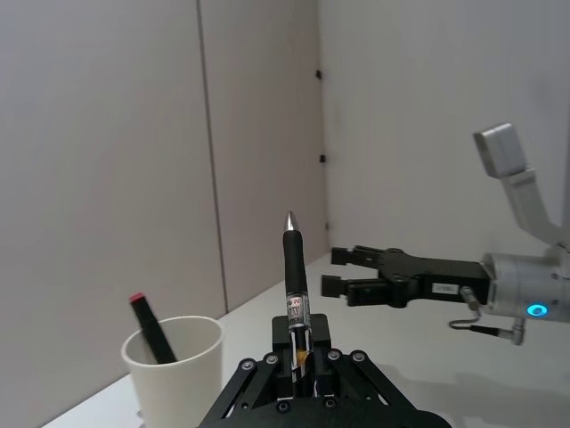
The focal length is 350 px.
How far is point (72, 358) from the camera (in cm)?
39.3
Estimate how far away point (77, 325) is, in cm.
39.6
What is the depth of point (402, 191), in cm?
79.4
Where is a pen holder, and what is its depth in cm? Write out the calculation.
Location: (176, 392)
Opposite edges: (130, 372), (221, 372)
Span in the image = 221 - 130 = 91 px
Actual span: about 7.5 cm
Depth = focal length * actual span / span in the image = 350 * 7.5 / 91 = 28.8 cm
